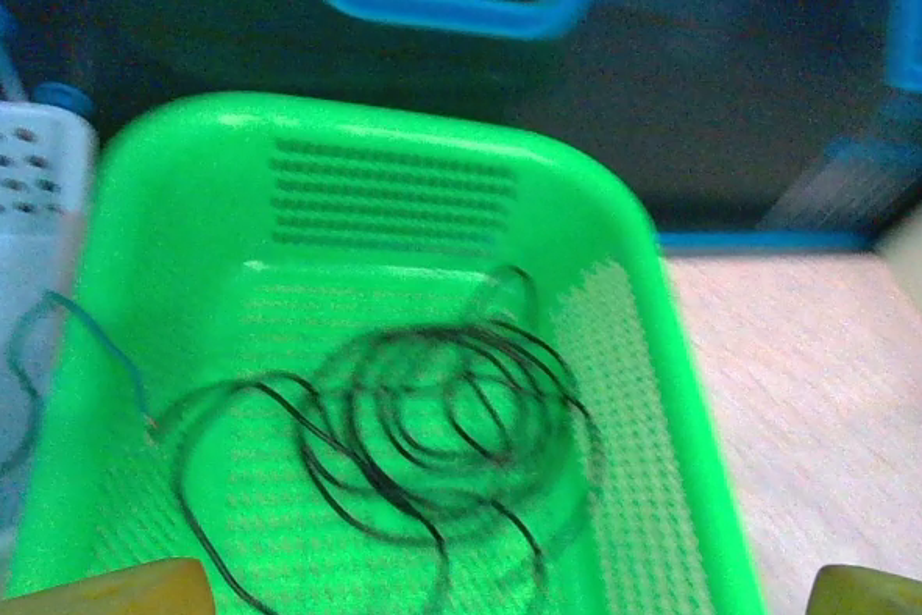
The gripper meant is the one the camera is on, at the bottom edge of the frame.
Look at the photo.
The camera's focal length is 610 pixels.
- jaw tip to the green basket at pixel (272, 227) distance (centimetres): 31.0
